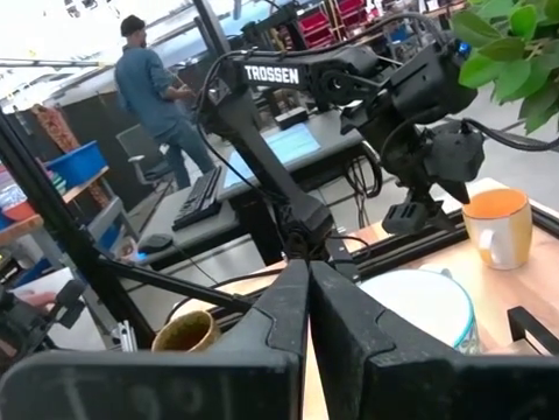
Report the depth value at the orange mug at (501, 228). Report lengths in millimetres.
548 mm.
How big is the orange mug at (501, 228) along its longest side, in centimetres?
13.2 cm.
